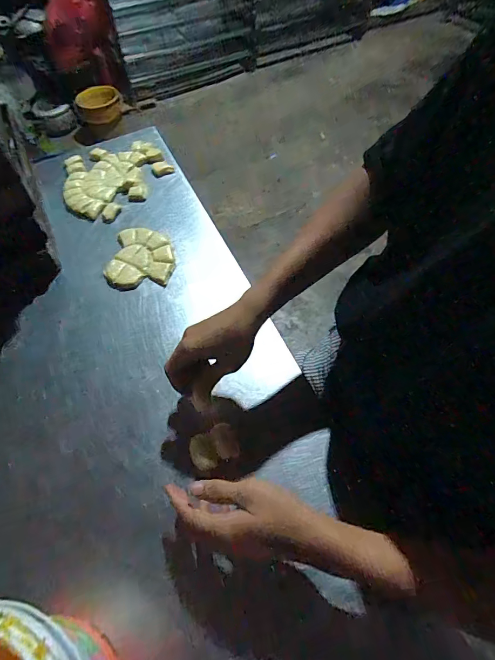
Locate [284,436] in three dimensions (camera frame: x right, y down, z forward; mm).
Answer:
(47, 137, 517)

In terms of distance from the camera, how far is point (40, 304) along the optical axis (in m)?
0.644

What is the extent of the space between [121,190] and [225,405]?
52.1cm

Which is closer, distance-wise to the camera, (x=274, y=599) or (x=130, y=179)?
(x=274, y=599)

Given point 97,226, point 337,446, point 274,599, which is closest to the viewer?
point 274,599

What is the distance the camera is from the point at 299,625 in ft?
1.446

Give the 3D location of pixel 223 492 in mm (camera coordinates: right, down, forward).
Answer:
(-26, 161, 397)

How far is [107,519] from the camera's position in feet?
1.672

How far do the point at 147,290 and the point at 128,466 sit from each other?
10.97 inches

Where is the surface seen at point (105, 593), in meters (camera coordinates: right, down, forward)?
(-0.176, 0.320, 0.484)

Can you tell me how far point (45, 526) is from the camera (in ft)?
1.828

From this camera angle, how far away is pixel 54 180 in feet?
2.546

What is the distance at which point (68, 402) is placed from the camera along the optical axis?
1.861 ft

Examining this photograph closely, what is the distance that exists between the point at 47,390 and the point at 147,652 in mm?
356

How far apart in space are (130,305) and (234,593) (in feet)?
1.366

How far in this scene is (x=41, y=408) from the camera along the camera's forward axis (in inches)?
23.58

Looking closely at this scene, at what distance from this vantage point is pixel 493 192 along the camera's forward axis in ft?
1.241

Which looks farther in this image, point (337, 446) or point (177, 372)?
point (337, 446)

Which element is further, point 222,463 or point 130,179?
point 130,179

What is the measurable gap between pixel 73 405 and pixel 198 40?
0.723 metres

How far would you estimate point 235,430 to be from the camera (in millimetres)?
516

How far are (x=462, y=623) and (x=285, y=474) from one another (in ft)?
0.657

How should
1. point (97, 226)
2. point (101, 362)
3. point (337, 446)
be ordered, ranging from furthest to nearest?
point (97, 226), point (101, 362), point (337, 446)
